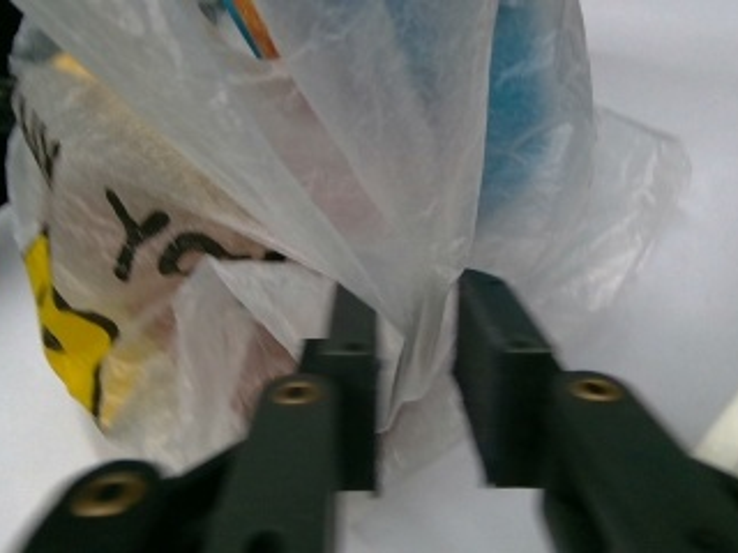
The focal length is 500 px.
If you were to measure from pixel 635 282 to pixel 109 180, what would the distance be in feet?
0.585

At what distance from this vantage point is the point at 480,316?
0.085 meters

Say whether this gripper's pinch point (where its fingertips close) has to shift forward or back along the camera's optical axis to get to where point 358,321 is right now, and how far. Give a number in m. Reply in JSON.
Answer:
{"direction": "back", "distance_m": 0.025}

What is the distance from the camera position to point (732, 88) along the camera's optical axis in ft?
0.729

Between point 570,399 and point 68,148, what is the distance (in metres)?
0.157

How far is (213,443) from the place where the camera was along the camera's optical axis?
0.160 meters

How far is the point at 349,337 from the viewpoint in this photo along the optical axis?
82 mm

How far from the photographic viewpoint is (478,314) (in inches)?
3.38

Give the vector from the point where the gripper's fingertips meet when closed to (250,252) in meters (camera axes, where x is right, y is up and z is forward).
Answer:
(-0.043, 0.013, 0.028)

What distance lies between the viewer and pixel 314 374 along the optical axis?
0.076m

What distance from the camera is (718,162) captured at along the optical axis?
7.88 inches

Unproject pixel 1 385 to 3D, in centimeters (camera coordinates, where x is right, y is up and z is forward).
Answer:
(-18.9, -5.6, 25.8)

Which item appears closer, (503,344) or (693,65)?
(503,344)

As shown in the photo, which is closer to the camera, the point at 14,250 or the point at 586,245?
the point at 586,245

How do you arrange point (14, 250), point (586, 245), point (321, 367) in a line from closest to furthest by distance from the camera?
point (321, 367) → point (586, 245) → point (14, 250)

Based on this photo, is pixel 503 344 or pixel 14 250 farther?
pixel 14 250

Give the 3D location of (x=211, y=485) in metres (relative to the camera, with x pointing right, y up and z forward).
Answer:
(-0.020, -0.026, 0.063)

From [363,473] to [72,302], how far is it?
0.137 meters

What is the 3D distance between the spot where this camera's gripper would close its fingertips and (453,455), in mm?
75

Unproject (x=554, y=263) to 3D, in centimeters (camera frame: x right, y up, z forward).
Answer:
(6.8, 0.5, 18.4)

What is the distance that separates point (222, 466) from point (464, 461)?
11.4 cm

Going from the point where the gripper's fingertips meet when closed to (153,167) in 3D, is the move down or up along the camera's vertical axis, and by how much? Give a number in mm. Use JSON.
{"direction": "up", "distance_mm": 38}

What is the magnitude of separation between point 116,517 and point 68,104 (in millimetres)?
154

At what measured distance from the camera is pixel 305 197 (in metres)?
0.101

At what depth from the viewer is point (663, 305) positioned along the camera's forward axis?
0.171 meters

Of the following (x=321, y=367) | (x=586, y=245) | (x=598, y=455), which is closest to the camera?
(x=598, y=455)

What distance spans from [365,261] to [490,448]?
42 millimetres
